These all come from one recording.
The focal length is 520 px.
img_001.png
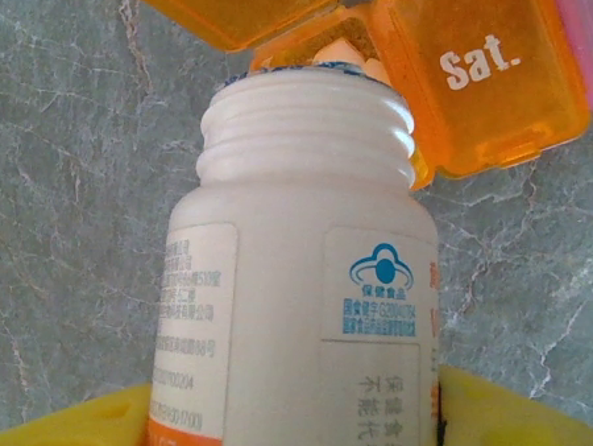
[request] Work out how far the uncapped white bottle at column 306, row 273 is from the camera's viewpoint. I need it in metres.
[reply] 0.065
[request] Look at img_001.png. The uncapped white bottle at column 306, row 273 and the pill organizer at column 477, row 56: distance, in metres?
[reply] 0.055
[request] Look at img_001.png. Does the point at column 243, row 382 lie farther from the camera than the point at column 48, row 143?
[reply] No.
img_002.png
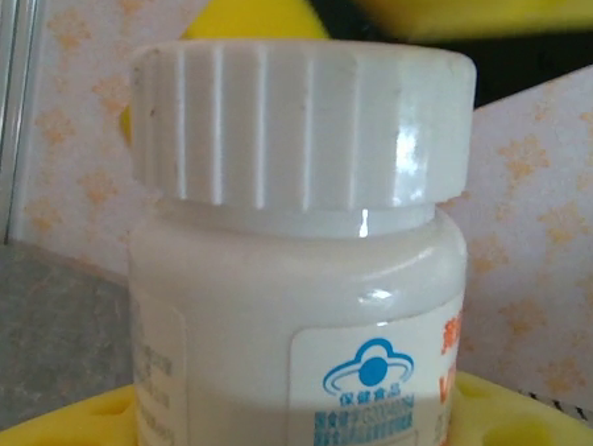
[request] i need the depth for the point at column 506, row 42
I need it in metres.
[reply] 0.117
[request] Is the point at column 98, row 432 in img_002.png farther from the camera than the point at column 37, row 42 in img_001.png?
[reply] No.
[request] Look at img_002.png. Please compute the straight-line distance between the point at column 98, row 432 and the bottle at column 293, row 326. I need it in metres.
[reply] 0.038
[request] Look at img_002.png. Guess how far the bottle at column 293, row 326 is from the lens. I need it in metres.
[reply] 0.051
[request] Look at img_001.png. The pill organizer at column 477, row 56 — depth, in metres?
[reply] 0.092
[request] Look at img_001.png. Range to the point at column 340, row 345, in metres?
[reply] 0.064
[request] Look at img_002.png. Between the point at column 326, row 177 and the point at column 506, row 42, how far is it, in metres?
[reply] 0.089
